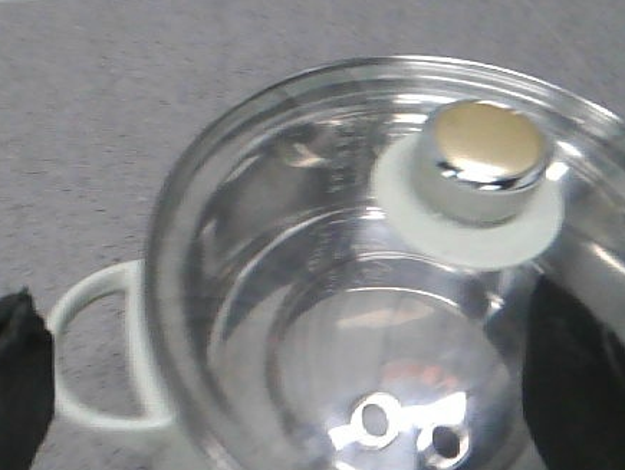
range the spot at (158, 226) to the spot at (427, 253) (centimetres): 11
closer to camera (the spot at (571, 306) vs the spot at (158, 226)): spot at (571, 306)
farther object (the spot at (109, 63) | the spot at (410, 177)): spot at (109, 63)
range the spot at (486, 137) to the spot at (109, 63) (centimetres): 42
viewer distance to the spot at (427, 253) (centimetres): 25
